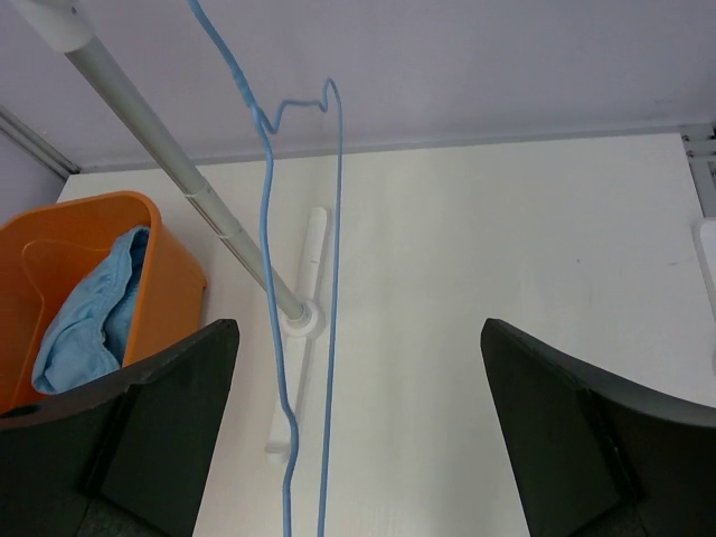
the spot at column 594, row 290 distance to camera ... 22 in
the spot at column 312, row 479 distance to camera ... 21 in
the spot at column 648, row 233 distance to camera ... 23 in
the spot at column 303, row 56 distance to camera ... 24 in
